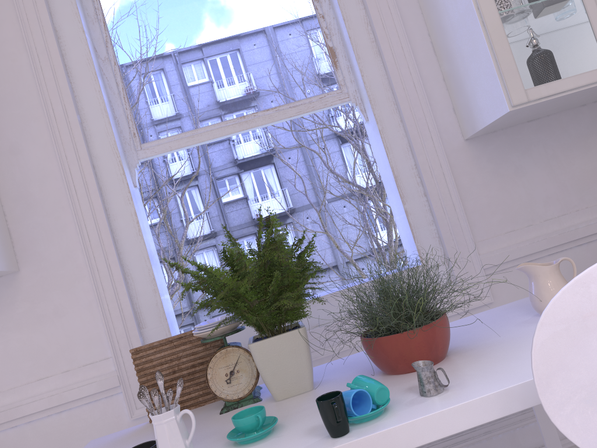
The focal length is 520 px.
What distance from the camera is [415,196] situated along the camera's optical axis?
2.10 metres

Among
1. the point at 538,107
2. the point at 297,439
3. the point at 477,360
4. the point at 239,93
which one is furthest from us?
the point at 239,93

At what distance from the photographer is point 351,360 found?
1.64m

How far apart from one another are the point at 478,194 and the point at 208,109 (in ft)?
3.84

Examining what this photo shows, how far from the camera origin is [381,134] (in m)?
2.11

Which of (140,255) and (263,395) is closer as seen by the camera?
(263,395)

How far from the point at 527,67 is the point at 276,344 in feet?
4.01

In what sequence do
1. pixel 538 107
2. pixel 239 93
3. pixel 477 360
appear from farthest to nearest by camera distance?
pixel 239 93
pixel 538 107
pixel 477 360

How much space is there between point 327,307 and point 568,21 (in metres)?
1.32

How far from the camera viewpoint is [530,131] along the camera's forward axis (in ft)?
6.95

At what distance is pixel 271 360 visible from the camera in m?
1.39

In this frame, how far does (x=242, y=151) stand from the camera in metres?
5.41

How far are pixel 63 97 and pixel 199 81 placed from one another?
0.54 meters

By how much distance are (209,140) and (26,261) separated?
0.84 meters

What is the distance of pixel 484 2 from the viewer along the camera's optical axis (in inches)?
68.0

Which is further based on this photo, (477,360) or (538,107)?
(538,107)

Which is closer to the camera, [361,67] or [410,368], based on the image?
[410,368]

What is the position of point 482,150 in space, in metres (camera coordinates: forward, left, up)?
(2.10, -0.75, 0.30)

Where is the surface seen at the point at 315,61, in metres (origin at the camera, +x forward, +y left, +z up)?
(2.24, -0.07, 0.70)

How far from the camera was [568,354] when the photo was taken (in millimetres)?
835

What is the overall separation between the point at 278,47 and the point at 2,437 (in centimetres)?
186

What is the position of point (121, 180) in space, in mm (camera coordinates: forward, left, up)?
(2021, 692, 170)

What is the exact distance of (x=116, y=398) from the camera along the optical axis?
6.28 feet
